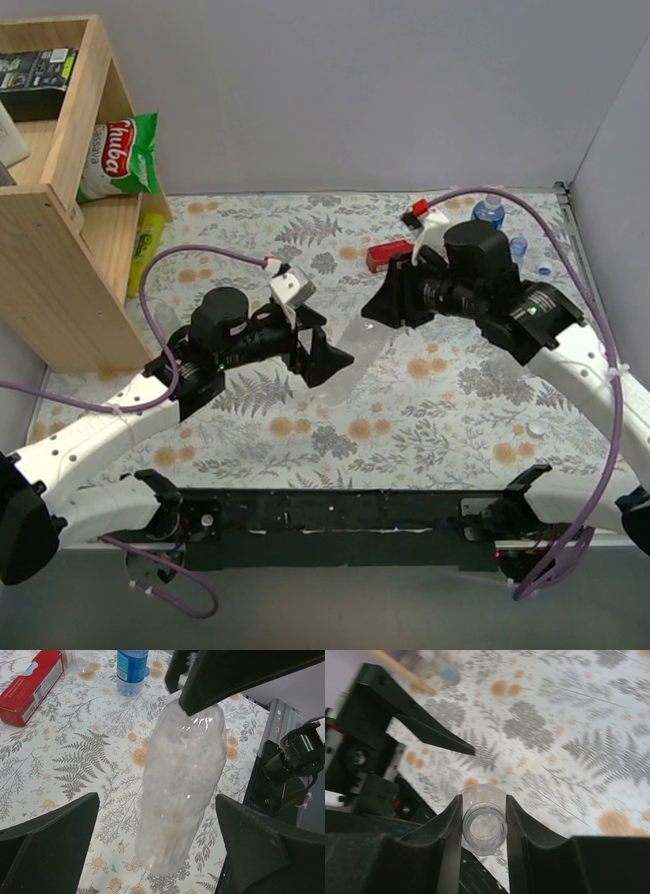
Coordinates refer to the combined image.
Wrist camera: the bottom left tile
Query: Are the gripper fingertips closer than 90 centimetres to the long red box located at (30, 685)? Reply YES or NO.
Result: YES
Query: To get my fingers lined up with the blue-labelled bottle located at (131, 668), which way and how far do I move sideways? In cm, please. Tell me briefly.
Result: About 5.8 centimetres to the left, I think.
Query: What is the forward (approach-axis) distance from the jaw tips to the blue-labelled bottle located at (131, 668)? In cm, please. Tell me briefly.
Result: 35.3 centimetres.
